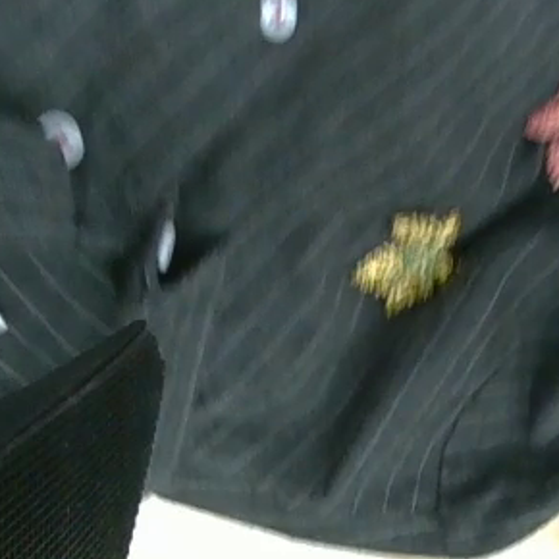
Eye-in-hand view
Suppose the brooch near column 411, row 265 and a cup placed at the exact middle of the image trade positions. Which way does the brooch travel, right or left?
Answer:
left
Looking from the camera, on which side of the white button near column 280, row 4 would you find the brooch, right or left?
Answer:
right
